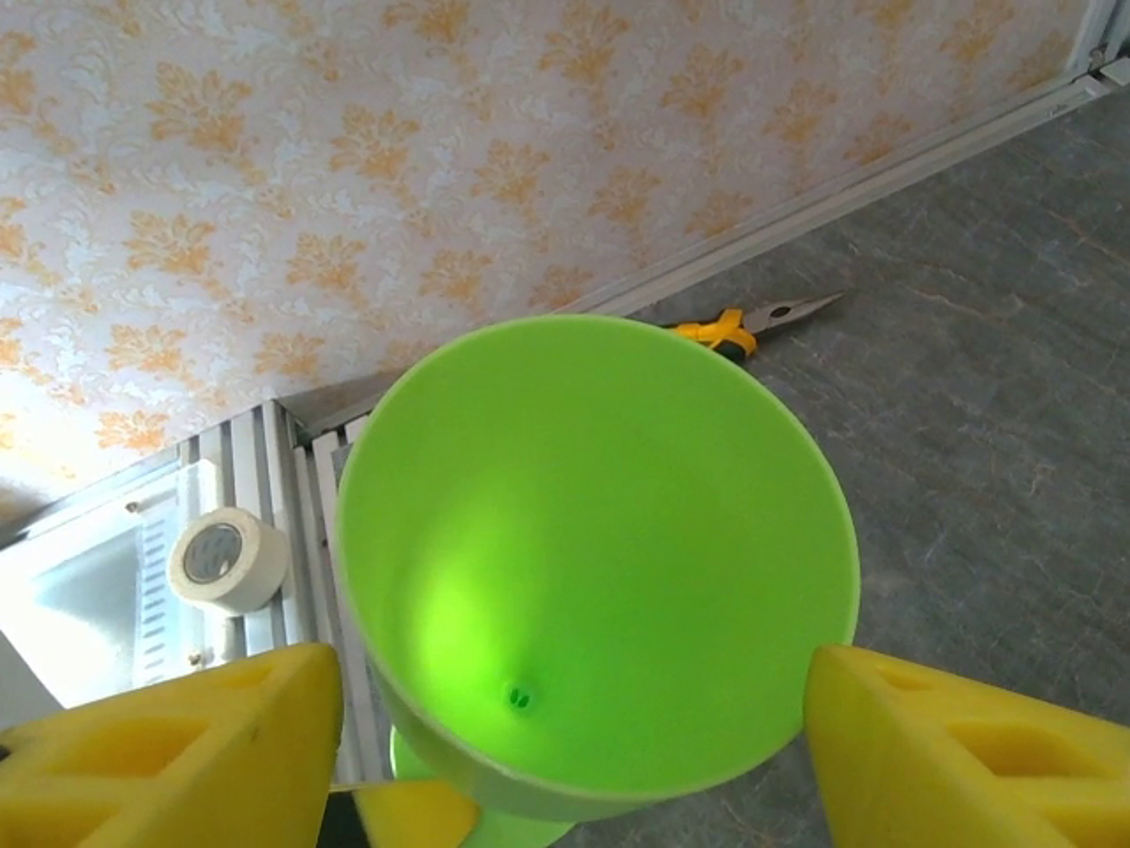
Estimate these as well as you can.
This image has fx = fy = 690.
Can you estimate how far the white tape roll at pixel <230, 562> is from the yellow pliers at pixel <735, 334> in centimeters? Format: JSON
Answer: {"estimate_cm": 36.4}
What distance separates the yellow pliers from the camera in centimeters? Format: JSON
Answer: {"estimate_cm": 44.8}
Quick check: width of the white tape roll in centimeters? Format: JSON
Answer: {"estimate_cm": 7.5}
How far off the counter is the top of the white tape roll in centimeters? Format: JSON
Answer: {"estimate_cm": 3.9}
